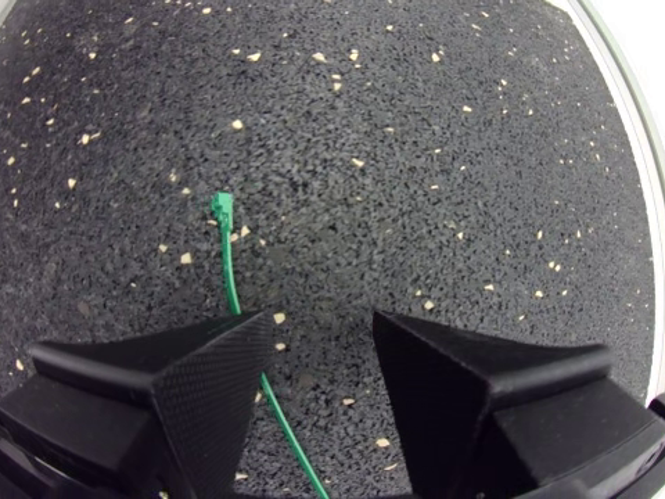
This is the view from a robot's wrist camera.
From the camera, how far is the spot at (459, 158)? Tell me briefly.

Approximately 14.2 centimetres.

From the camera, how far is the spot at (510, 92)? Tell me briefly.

Approximately 15.9 centimetres.

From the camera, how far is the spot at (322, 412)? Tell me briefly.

Approximately 11.5 centimetres.

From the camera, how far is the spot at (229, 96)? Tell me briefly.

Approximately 12.3 centimetres.

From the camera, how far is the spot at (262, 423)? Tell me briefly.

Approximately 11.0 centimetres.

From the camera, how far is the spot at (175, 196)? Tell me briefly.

Approximately 11.4 centimetres.

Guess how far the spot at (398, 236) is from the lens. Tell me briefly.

13.0 centimetres from the camera.

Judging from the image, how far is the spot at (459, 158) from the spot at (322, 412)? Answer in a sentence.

It comes to 13.1 centimetres.

